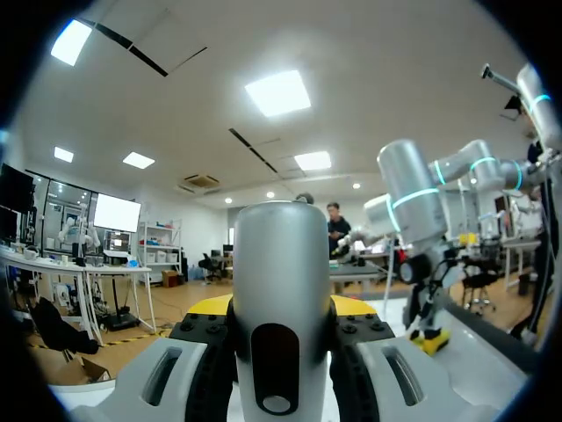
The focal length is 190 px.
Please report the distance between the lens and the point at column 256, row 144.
about 112.4 inches
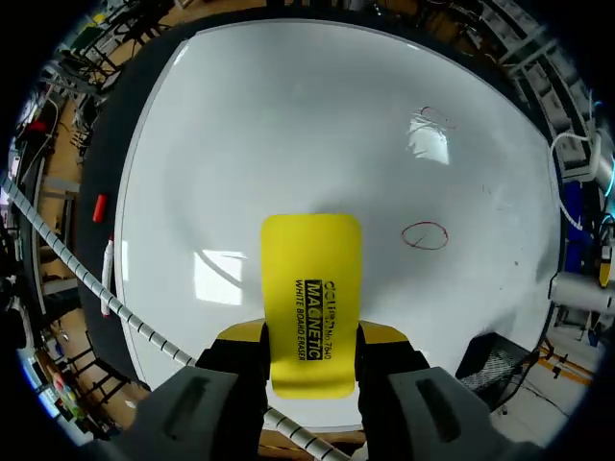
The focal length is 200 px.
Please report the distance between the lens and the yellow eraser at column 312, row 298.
about 3.4 inches
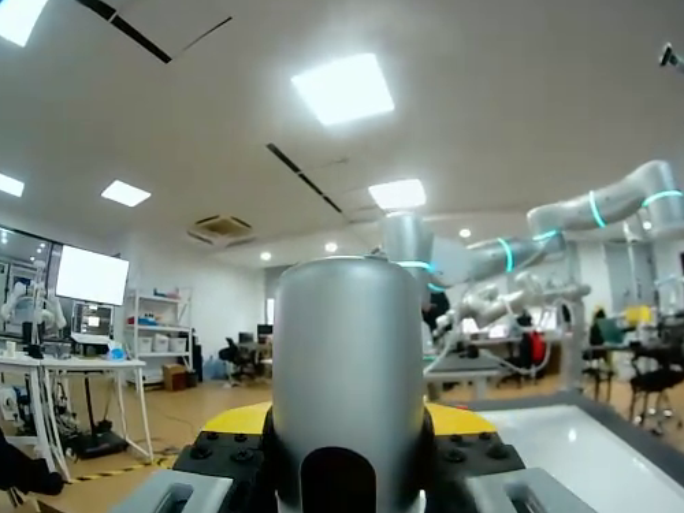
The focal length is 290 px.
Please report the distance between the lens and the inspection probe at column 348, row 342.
about 2.9 inches
